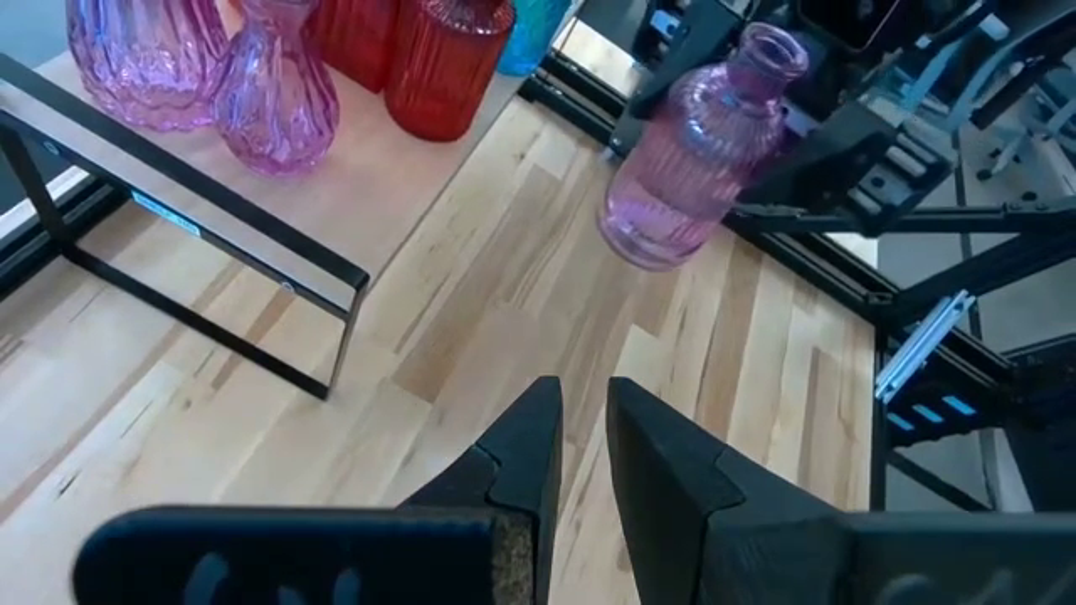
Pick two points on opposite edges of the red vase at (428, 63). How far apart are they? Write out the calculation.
Physical span ≈ 5.8 cm
Edge pixels: (394, 57), (492, 74)
Apparent span = √((492 - 394)² + (74 - 57)²) = 99 px
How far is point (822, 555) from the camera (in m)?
0.04
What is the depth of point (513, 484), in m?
0.06
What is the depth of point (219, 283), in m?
0.41
